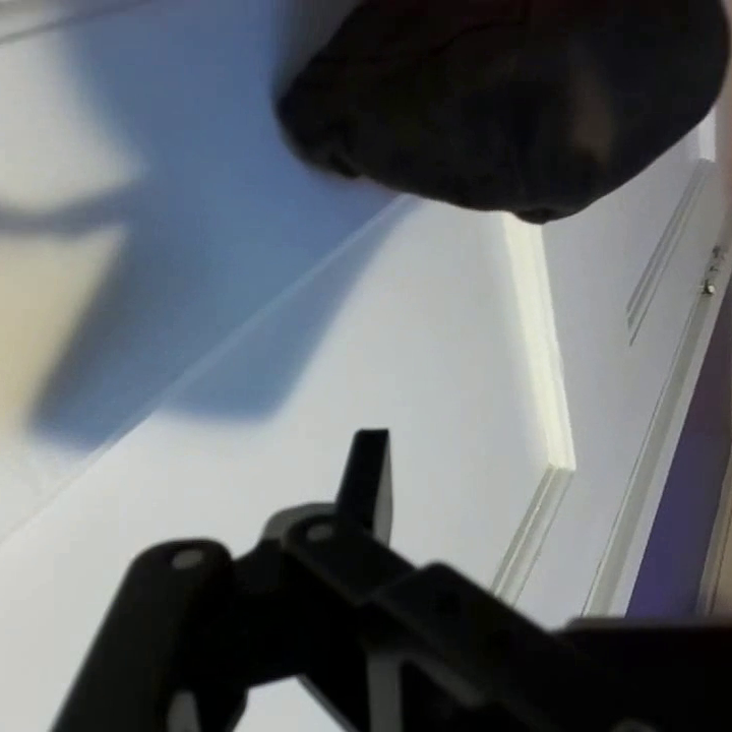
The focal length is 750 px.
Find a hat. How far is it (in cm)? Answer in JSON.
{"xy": [505, 103], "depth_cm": 23.3}
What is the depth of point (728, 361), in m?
1.371
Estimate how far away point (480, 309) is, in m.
0.425
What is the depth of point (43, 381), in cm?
18.8
